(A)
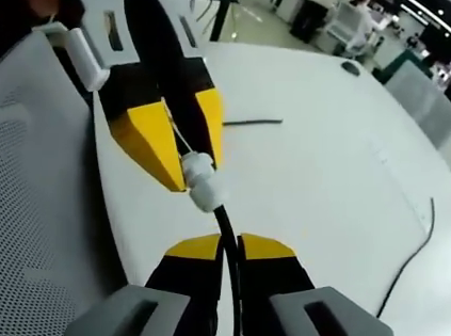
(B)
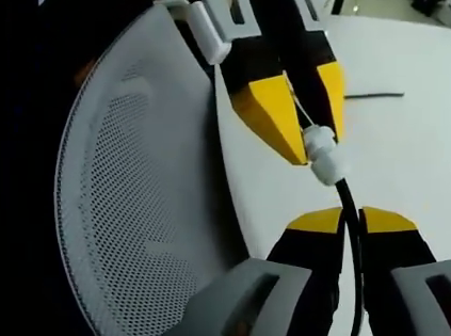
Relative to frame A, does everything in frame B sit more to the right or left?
Right.
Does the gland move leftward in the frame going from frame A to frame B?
No.
